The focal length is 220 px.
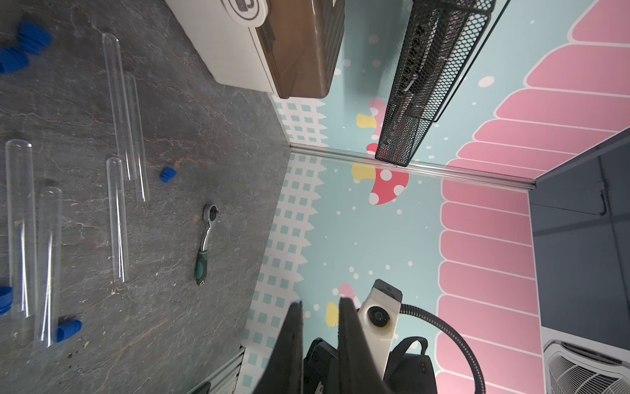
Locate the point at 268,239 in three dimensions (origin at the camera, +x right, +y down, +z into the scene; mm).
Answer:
(-192, 176, 868)

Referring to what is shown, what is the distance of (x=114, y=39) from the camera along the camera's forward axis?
241mm

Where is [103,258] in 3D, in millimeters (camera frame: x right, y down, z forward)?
(-261, 77, 267)

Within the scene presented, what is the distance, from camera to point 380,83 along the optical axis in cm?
57.9

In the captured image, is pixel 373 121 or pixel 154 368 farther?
pixel 373 121

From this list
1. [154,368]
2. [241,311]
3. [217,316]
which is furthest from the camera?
[241,311]

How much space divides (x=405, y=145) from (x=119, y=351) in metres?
0.585

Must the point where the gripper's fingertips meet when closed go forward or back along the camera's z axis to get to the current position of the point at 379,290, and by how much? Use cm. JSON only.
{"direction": "forward", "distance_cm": 14.4}

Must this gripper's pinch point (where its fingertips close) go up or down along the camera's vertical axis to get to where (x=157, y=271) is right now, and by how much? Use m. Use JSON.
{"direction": "down", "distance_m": 0.070}

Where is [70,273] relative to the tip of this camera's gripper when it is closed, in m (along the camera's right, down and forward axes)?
(-0.267, 0.033, 0.142)

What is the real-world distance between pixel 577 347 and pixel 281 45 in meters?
2.696

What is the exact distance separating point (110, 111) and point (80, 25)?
7.5 centimetres

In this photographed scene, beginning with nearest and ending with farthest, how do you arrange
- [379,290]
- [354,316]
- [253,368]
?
[354,316] → [379,290] → [253,368]

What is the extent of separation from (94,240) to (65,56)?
0.179 metres

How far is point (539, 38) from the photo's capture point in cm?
41.5

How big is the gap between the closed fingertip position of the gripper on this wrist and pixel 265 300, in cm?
79.8

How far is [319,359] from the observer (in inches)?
2.53

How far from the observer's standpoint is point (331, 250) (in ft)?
2.737

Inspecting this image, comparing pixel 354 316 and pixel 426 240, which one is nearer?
pixel 354 316

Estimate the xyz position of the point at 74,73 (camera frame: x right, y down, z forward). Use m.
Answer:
(-0.238, -0.107, 0.214)

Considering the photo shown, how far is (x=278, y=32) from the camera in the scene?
282 millimetres

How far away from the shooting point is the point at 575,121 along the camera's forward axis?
1.846 feet

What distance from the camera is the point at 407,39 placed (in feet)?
0.933

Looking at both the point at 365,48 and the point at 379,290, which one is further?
the point at 365,48

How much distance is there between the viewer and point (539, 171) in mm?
772

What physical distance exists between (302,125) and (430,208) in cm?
57.1

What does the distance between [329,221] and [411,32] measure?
66.7 centimetres
